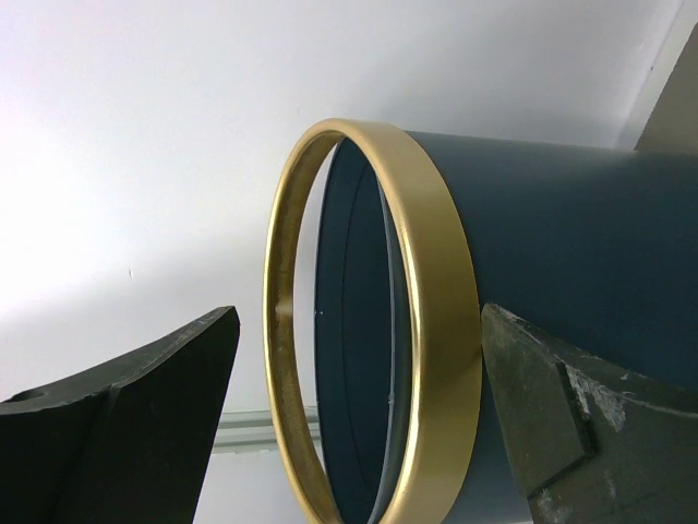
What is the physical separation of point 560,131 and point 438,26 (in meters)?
0.140

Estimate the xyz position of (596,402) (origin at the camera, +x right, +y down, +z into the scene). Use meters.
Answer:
(0.044, 0.025, 0.077)

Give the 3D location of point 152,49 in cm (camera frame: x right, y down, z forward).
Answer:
(-13.9, -14.6, 29.0)

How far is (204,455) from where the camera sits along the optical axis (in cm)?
11.8

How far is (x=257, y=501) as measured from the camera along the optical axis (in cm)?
41.4

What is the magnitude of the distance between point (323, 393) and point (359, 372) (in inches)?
1.23

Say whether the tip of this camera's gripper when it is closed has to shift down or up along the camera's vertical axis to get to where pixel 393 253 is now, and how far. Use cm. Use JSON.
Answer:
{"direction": "up", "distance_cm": 2.2}

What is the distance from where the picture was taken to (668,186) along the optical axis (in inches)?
7.19

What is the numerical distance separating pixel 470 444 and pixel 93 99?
32.9 cm

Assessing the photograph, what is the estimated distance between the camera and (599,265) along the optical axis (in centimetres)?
15.5

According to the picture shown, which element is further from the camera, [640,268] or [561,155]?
[561,155]

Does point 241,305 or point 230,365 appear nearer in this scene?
point 230,365

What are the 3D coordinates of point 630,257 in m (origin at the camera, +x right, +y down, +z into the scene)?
(0.104, -0.002, 0.159)

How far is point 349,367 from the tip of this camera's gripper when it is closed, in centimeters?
19.1

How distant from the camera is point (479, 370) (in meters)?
0.143

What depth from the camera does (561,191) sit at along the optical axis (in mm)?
167

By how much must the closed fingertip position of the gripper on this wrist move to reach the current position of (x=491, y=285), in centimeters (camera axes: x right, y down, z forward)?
(4.6, -1.1, -0.4)

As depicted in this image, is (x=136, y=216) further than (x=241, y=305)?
No

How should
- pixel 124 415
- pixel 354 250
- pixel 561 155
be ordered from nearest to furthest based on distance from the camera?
pixel 124 415, pixel 561 155, pixel 354 250

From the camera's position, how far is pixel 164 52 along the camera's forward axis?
0.292 m

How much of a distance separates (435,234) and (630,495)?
0.304ft

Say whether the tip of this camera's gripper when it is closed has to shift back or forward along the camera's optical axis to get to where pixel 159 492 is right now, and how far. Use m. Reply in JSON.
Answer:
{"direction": "back", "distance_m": 0.056}

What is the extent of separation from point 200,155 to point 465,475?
0.290 meters

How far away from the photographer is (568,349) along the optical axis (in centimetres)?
10.3

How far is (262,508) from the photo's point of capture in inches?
16.14

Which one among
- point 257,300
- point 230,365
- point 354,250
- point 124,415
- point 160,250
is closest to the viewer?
point 124,415

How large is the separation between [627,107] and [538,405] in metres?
0.348
